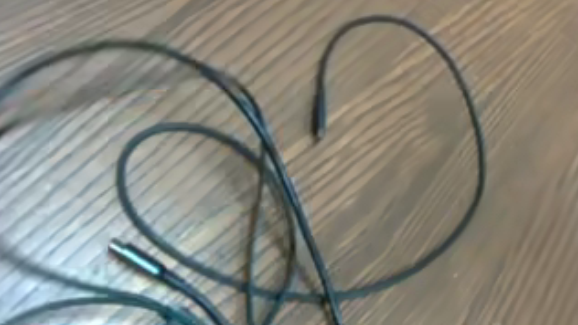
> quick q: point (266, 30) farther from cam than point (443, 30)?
Nope.
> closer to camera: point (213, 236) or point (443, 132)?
Point (213, 236), by the look of it.
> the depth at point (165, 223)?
It's about 353 mm away.
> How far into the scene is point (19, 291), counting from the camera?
Looks like 316 mm.
